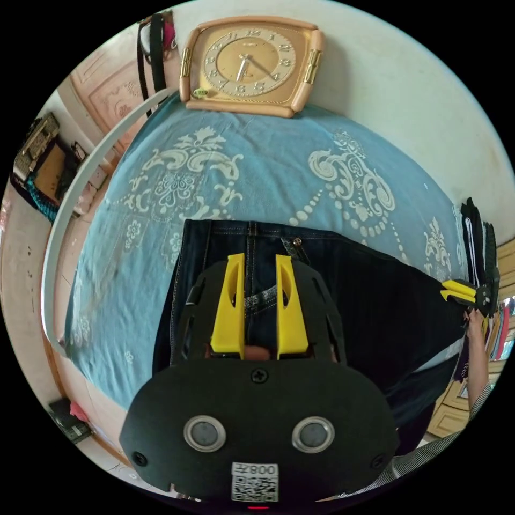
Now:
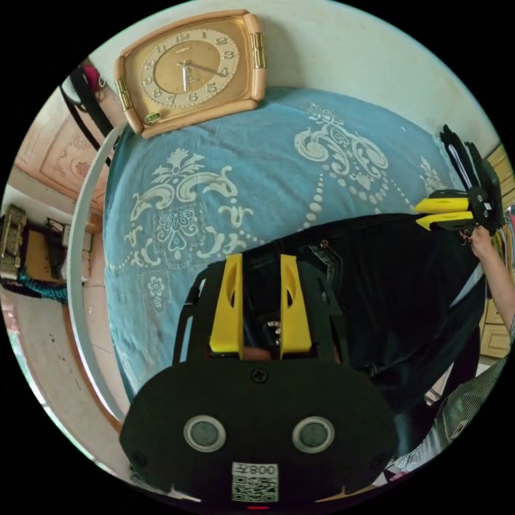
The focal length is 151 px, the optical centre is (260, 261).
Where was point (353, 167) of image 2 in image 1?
[357, 196]
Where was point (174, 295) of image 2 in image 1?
[144, 242]
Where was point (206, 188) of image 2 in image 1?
[214, 166]
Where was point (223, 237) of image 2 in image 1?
[207, 209]
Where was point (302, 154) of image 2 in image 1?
[311, 168]
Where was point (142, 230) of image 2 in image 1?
[146, 180]
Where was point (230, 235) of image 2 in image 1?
[213, 210]
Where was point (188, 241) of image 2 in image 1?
[177, 202]
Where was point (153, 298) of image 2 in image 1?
[126, 239]
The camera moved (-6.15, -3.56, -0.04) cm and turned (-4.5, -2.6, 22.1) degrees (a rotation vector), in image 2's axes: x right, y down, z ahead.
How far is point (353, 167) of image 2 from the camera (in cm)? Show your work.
Same point in image 1: (357, 196)
Lens distortion: too large to triangulate
Estimated depth ~ 29.7 cm
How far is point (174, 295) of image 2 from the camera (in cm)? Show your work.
Same point in image 1: (144, 242)
Lens distortion: too large to triangulate
Estimated depth ~ 27.8 cm
